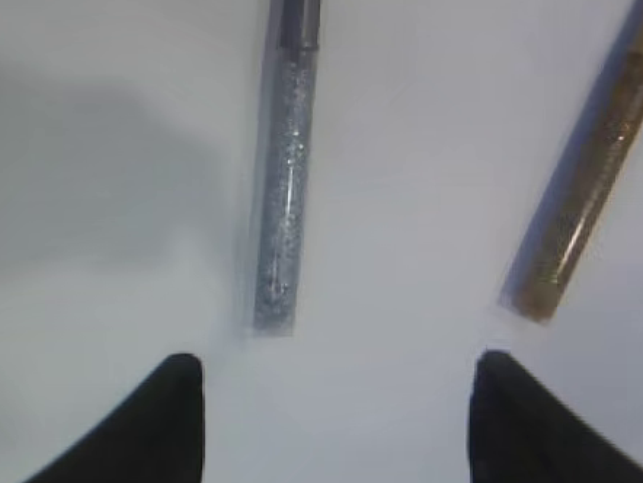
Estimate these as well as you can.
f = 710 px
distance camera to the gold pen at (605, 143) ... 239 mm
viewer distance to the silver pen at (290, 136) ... 231 mm
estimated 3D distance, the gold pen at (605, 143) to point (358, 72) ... 86 mm
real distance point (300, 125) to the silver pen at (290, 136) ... 5 mm
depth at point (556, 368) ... 262 mm
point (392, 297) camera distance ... 252 mm
